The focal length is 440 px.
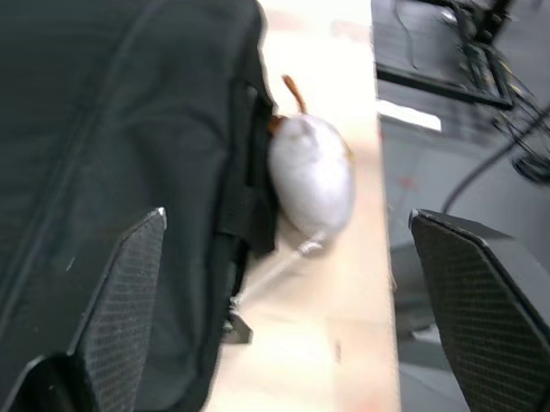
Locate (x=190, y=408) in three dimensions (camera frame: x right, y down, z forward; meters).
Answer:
(-0.033, 0.079, 0.175)

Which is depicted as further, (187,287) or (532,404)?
(187,287)

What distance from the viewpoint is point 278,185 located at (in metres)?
0.272

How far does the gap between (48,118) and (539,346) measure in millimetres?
254

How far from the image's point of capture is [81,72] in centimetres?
27.4

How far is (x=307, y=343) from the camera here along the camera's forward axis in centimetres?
22.5

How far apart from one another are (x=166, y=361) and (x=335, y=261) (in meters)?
0.119

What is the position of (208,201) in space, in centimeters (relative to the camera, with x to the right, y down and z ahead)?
(-3.6, -0.3, 23.3)

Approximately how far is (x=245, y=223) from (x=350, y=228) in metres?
0.073

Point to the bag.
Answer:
(19,139)

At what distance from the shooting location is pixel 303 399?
0.678ft

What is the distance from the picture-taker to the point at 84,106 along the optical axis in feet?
0.816

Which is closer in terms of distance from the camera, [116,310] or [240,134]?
[116,310]

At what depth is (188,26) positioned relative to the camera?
1.082ft

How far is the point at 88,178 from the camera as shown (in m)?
0.216

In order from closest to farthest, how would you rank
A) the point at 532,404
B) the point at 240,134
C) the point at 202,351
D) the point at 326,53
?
the point at 532,404
the point at 202,351
the point at 240,134
the point at 326,53

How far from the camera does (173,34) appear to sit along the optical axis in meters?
0.316

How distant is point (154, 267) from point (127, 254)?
1.9 centimetres
